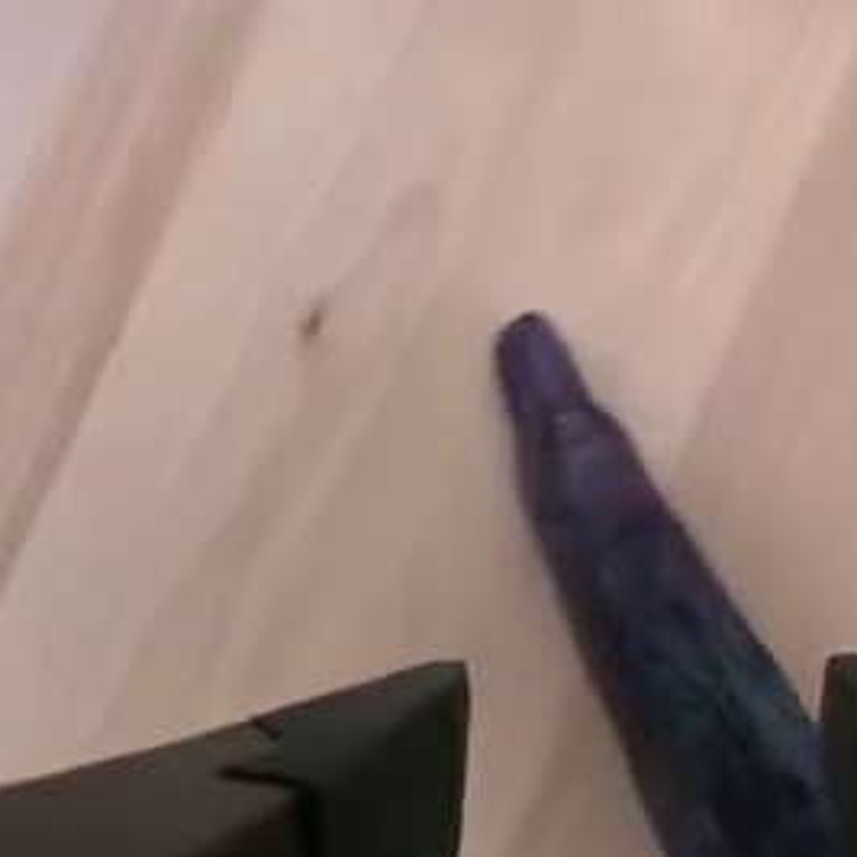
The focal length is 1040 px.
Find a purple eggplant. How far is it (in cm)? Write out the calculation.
Position in the image: (703, 700)
Endpoints: (628, 761), (795, 692)
Size in pixels = √((795 − 628)² + (761 − 692)²) = 181 px
True size ≈ 2.8 cm
Depth = focal length × true size ÷ size in pixels = 1040 × 2.8 ÷ 181 = 16.1 cm
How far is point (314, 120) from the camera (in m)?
0.18
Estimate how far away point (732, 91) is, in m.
0.17
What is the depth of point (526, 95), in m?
0.18
